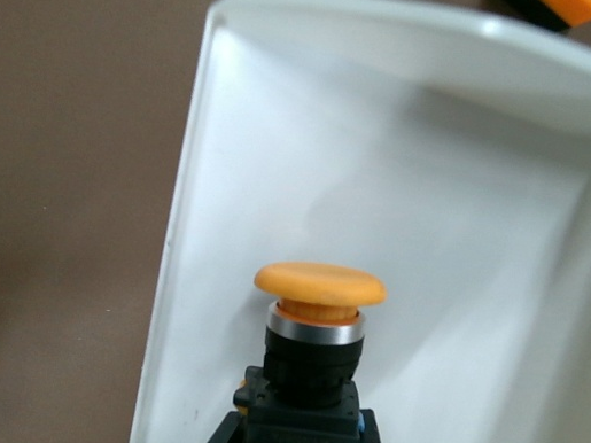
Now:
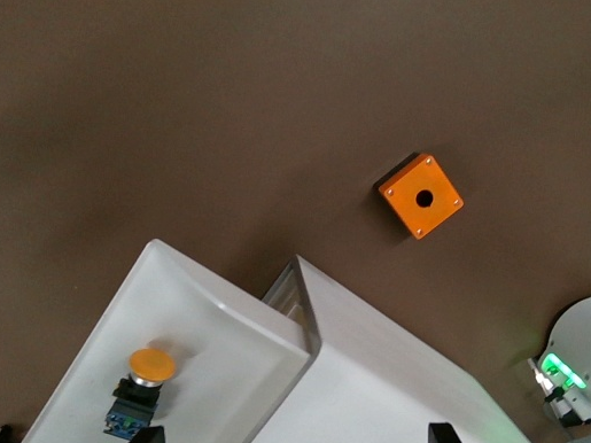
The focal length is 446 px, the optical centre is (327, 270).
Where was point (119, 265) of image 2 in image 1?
[158, 255]
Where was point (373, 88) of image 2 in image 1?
out of view
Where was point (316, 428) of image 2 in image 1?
out of view
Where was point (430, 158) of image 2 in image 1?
out of view
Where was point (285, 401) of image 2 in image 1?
out of view
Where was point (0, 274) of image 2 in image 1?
out of view
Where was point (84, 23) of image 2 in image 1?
out of view
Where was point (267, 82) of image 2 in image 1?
out of view
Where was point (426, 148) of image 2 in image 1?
out of view
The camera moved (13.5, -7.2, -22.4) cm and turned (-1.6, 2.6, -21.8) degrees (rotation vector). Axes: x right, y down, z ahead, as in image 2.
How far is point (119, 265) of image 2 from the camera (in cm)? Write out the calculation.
In image 1: (158, 255)
Lens distortion: small
With the camera's turn undone = (158, 255) rotated by (1.6, -2.6, 21.8) degrees = (155, 176)
Shift in y = 176 - 265 = -89 px
Pixels from centre = 176 - 270 = -94 px
Depth = (focal length * move down - pixels from centre * move ahead) / shift = (446 * (-7.2) - (-94) * (-22.4)) / (-89) = (-3211.2 - 2105.6) / (-89) = -5316.8 / (-89) = 59.7 cm
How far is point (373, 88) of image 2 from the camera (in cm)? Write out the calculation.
In image 1: out of view, so can't triangulate
Depth ≈ 55.4 cm
